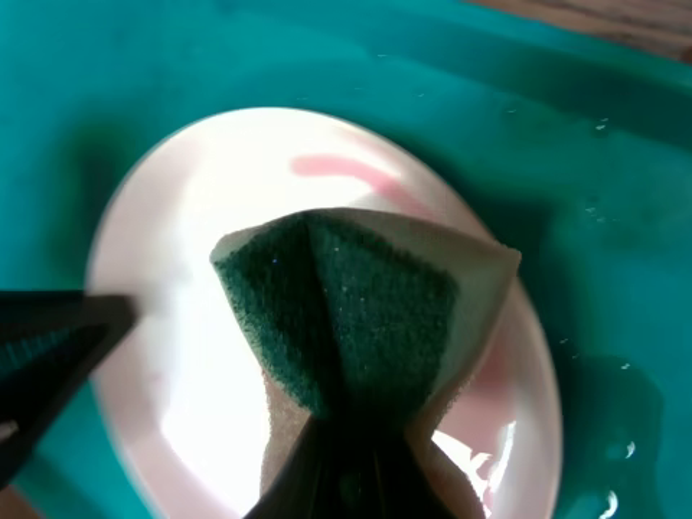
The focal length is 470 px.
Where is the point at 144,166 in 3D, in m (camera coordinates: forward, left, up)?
(0.170, 0.073, 0.034)

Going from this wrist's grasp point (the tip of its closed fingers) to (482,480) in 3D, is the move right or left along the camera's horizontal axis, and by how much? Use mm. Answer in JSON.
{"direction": "right", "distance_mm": 41}

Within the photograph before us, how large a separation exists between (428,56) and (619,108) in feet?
0.17

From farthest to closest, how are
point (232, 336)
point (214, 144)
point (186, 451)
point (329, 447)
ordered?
point (186, 451) → point (232, 336) → point (214, 144) → point (329, 447)

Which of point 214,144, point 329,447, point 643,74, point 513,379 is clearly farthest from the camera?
point 214,144

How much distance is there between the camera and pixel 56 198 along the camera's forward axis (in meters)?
0.21

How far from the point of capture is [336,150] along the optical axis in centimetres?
14.1

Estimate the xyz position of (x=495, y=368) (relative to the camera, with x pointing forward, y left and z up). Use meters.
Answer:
(0.133, -0.043, -0.031)

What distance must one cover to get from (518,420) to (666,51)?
0.10 m

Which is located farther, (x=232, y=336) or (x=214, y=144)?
(x=232, y=336)

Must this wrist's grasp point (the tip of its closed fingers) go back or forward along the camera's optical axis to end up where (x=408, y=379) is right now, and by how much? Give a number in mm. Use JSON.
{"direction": "back", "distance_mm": 18}

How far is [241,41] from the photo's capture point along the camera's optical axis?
0.512ft

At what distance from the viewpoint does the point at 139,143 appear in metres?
0.18

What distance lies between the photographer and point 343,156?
14.1 centimetres

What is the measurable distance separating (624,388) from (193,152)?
15.0cm

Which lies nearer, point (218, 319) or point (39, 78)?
point (218, 319)

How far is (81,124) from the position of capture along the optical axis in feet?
0.64

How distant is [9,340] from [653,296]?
0.20m

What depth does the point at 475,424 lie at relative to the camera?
14.0cm

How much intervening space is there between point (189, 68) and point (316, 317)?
0.418ft

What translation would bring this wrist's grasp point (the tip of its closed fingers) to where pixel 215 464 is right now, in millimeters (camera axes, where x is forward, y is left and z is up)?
(101, 55, -52)

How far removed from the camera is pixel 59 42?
0.19m

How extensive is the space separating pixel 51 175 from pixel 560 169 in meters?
0.21

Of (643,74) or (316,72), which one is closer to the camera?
(643,74)

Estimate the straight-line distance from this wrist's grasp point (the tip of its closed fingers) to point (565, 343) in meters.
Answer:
0.07

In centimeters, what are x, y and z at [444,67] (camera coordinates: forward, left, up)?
(12.8, -2.7, 5.3)

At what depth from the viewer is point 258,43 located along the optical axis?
0.503 ft
